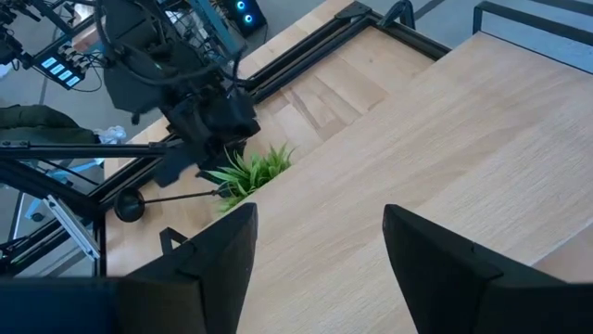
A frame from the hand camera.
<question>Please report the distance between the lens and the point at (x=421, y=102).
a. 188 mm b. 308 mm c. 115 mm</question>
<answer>b</answer>
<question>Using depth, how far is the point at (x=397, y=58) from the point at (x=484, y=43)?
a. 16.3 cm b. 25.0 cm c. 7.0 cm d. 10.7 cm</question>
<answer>b</answer>
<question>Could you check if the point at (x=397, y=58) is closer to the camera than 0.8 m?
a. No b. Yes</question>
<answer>b</answer>
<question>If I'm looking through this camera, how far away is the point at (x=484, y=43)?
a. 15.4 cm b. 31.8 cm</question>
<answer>b</answer>
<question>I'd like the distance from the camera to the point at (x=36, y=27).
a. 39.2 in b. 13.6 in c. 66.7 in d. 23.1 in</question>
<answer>c</answer>
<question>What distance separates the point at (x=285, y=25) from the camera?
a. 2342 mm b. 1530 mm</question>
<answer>a</answer>
